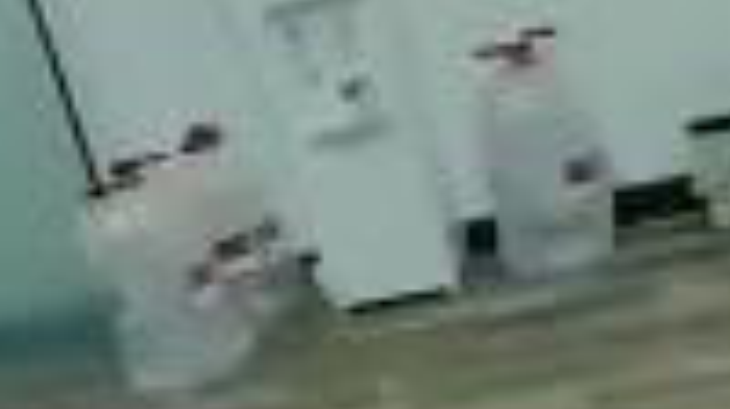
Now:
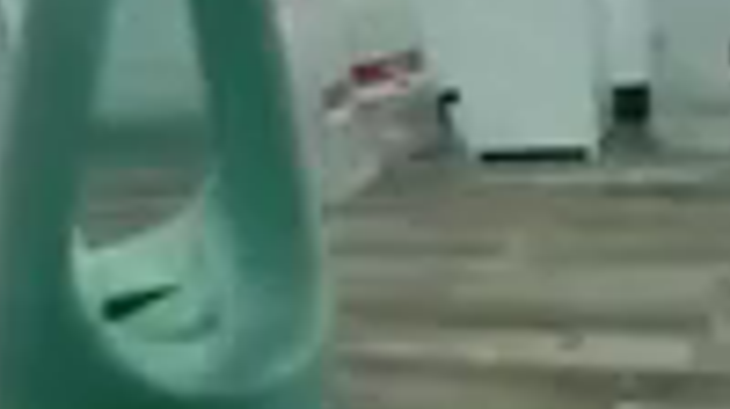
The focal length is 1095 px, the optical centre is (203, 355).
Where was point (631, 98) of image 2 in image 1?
[481, 233]
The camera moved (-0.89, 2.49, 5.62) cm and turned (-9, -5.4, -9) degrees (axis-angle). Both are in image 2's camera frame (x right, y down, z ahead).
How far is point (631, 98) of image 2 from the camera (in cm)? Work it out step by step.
Same point in image 1: (481, 233)
Lens distortion: too large to triangulate
Estimated depth ≈ 241.8 cm
